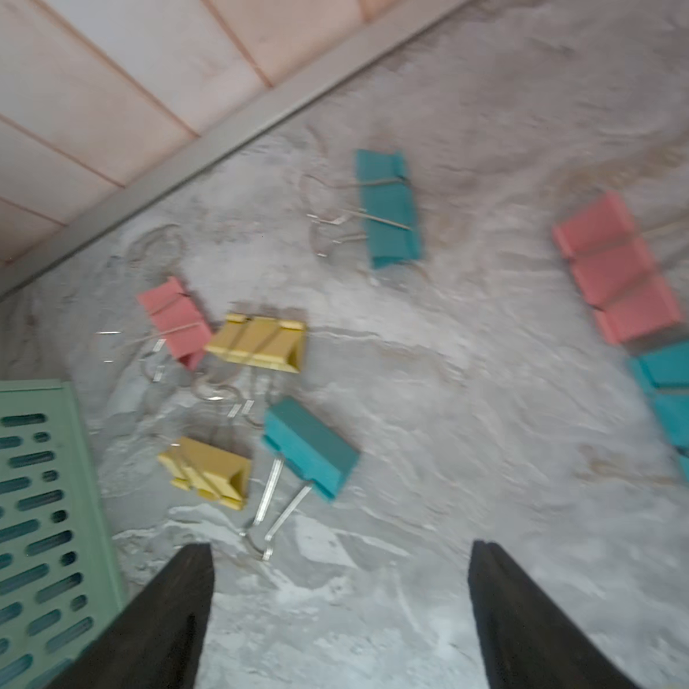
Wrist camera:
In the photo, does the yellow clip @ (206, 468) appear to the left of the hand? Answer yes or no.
Yes

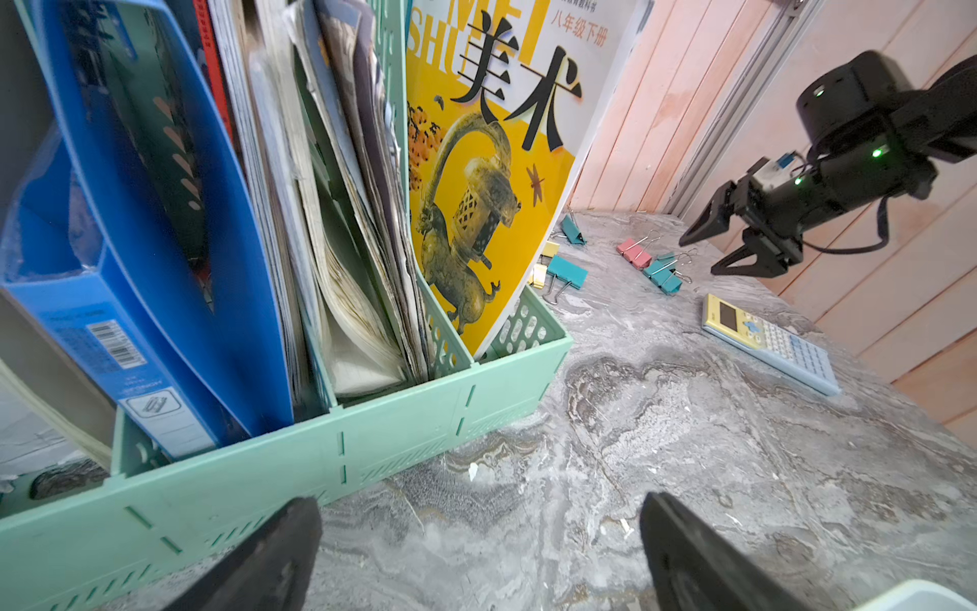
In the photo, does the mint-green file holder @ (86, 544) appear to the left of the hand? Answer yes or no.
Yes

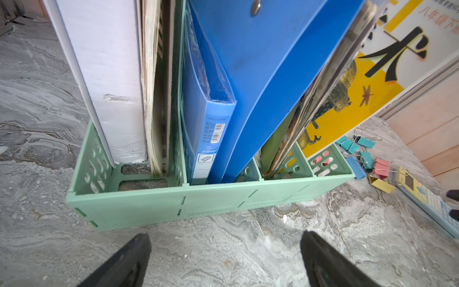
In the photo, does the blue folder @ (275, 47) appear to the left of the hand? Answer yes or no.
No

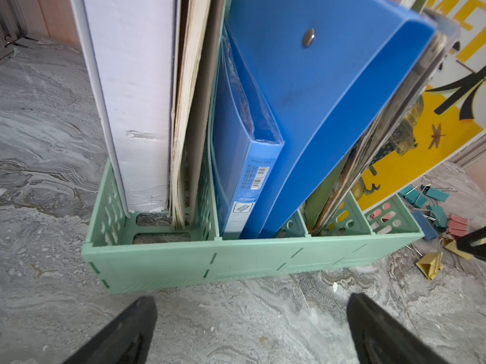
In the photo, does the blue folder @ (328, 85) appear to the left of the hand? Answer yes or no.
No

